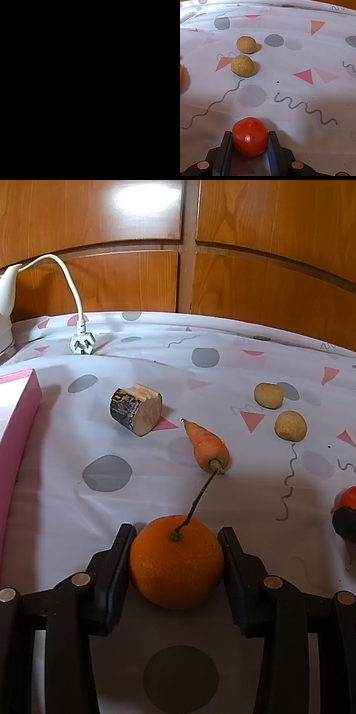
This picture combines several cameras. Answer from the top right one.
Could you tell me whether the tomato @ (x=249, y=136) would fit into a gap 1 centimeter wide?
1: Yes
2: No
2
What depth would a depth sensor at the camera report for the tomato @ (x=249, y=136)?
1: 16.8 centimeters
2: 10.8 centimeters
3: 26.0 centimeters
2
